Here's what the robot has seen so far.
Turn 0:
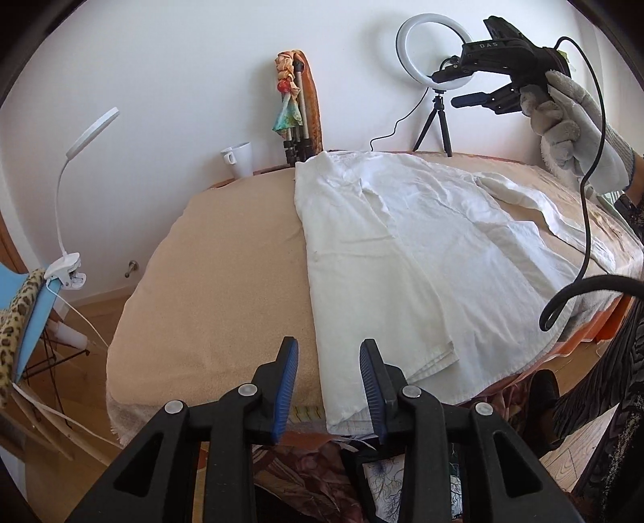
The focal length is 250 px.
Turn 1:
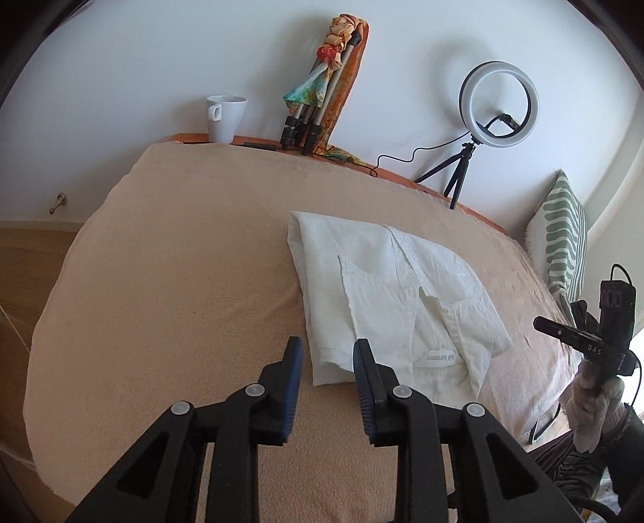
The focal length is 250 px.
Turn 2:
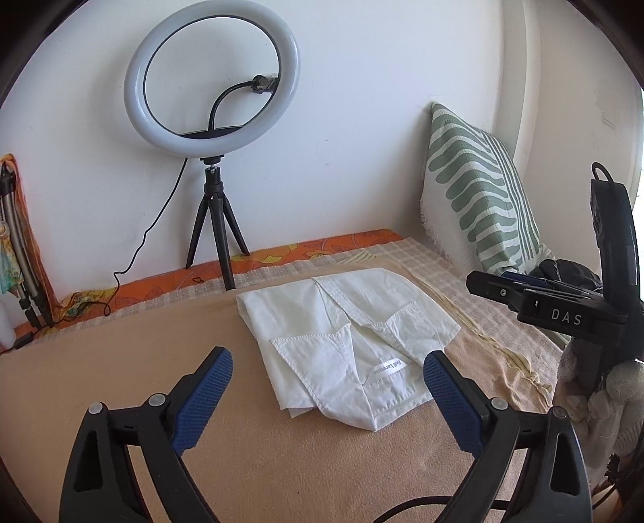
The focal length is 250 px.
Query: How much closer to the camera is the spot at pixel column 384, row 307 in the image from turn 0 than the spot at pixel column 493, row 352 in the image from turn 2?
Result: 10.2 cm
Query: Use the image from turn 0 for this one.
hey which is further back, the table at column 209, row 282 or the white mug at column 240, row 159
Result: the white mug
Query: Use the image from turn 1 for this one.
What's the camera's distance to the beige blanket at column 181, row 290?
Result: 19.9 cm
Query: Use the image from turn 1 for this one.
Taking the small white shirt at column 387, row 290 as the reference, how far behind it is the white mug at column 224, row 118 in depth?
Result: 13.8 cm
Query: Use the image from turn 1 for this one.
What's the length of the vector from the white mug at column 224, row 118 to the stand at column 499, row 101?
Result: 69.5 cm
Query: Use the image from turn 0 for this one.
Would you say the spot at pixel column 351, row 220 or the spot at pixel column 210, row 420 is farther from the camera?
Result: the spot at pixel column 351, row 220
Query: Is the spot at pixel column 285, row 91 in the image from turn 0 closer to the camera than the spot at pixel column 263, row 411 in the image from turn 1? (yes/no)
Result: no
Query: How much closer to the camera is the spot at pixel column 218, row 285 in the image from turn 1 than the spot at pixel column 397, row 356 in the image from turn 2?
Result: 6.7 cm
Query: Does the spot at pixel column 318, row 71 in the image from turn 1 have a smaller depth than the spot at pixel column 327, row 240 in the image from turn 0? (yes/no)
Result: no
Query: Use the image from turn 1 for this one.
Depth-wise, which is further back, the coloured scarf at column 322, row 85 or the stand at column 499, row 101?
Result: the stand
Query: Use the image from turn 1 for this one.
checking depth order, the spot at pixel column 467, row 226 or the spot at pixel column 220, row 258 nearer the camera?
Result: the spot at pixel column 220, row 258
